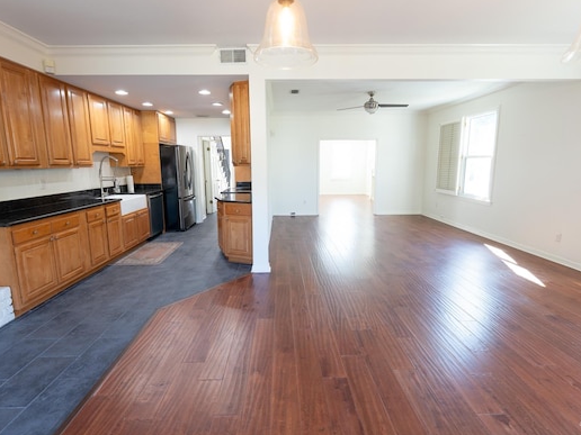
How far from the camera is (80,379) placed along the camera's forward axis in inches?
76.4

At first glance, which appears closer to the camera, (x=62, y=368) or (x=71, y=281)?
(x=62, y=368)

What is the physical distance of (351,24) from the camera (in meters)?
2.82

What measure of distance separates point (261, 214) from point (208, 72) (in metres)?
1.79

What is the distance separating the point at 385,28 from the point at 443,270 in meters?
2.99

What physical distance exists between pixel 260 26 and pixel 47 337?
343 cm

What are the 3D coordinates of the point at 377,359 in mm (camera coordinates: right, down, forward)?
(628, 1026, 2140)

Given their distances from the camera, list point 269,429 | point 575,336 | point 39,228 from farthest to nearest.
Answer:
point 39,228
point 575,336
point 269,429

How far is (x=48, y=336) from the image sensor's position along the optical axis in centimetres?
241

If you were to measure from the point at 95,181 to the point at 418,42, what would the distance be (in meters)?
5.09

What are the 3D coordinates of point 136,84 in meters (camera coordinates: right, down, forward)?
(-2.01, -1.74, 3.68)

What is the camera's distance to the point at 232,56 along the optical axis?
129 inches

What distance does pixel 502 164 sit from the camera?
197 inches

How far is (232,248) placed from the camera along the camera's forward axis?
13.6ft

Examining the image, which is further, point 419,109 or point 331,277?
point 419,109

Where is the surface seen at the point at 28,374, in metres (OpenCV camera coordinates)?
(-1.81, 1.08, 1.97)

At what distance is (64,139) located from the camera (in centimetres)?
363

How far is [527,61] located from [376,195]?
444 cm

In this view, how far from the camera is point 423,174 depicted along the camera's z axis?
25.1 ft

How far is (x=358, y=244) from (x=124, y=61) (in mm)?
4294

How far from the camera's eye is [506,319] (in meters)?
2.67

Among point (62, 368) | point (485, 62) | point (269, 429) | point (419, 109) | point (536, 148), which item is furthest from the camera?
point (419, 109)

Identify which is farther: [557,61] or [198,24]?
[557,61]
